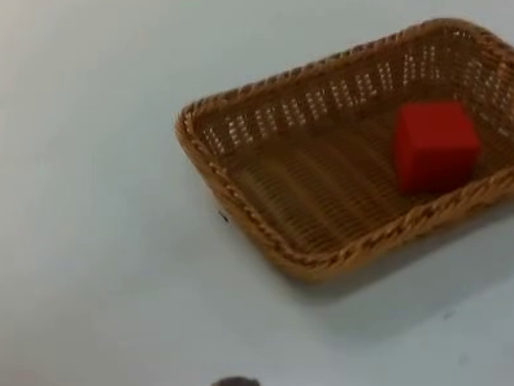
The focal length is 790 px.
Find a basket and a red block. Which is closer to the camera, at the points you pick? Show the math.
Basket: pixel (290, 148), depth ≈ 66.1 cm
Red block: pixel (436, 139), depth ≈ 58.2 cm
Comparison: 58.2 < 66.1
Answer: red block
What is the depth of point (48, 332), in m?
0.547
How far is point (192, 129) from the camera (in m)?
0.603
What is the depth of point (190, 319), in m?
0.553
